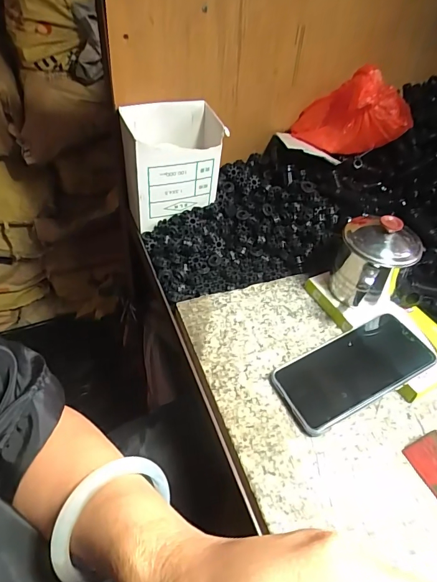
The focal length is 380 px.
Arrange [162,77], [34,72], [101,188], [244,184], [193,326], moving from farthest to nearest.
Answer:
1. [101,188]
2. [34,72]
3. [244,184]
4. [162,77]
5. [193,326]

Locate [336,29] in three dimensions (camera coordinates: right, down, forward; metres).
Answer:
(0.161, -0.357, 0.520)

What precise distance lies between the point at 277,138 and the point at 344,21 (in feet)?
0.56

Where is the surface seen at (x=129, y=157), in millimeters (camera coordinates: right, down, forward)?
(-110, -164, 469)

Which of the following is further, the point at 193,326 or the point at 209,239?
the point at 209,239

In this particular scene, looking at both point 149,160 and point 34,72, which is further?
point 34,72

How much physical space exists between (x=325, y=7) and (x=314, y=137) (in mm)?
156

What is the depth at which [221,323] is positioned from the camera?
441 millimetres

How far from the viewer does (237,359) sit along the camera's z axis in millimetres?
409

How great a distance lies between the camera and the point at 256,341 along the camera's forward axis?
0.43 meters

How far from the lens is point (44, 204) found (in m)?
0.96

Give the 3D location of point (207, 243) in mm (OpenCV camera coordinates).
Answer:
(-15, -65, 523)

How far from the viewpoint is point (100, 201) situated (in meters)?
1.04

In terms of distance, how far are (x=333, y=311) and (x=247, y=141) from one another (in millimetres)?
314

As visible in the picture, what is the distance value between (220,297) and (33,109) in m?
0.69

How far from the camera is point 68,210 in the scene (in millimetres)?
1031

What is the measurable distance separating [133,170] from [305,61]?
28.6 centimetres

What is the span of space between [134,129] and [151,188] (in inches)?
3.24

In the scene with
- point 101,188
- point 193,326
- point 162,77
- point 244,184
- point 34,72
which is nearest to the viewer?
point 193,326

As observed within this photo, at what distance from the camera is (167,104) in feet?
1.65

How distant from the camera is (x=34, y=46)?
81.3 centimetres

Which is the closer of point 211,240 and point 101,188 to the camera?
point 211,240

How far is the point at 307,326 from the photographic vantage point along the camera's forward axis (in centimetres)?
44.8
